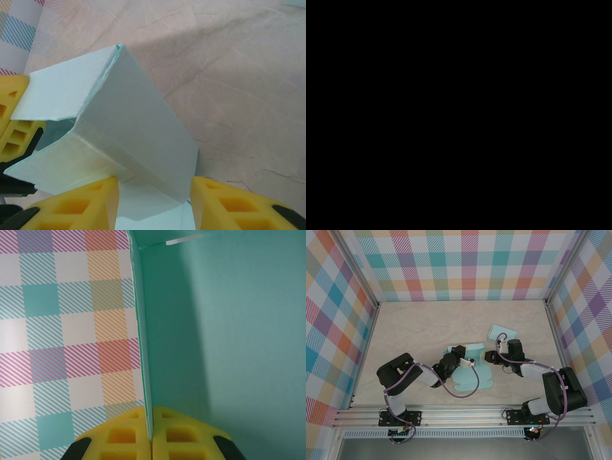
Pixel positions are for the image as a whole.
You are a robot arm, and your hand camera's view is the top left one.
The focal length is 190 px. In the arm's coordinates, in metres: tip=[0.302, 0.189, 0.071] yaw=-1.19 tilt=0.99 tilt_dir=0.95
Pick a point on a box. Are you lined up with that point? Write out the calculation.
Box: pixel (129, 124)
Spot straight below the gripper: (159, 186)
Gap right in the image ~ 0.003 m
Gap up in the image ~ 0.027 m
Image right, in the arm's axes = (cos(yaw), sin(yaw)) = (cos(-1.19), sin(-1.19)) = (0.372, -0.928)
Image up, in the arm's axes = (-sin(yaw), cos(yaw)) = (0.928, 0.372)
Move = gap right * image right + gap up * image up = 0.003 * (0.372, -0.928) + 0.027 * (0.928, 0.372) = (0.026, 0.007) m
New position = tip + move = (0.302, 0.189) + (0.026, 0.007) = (0.328, 0.196) m
Distance to move = sqrt(0.026**2 + 0.007**2) = 0.027 m
Lined up (within 0.02 m)? 0.027 >= 0.02, so no
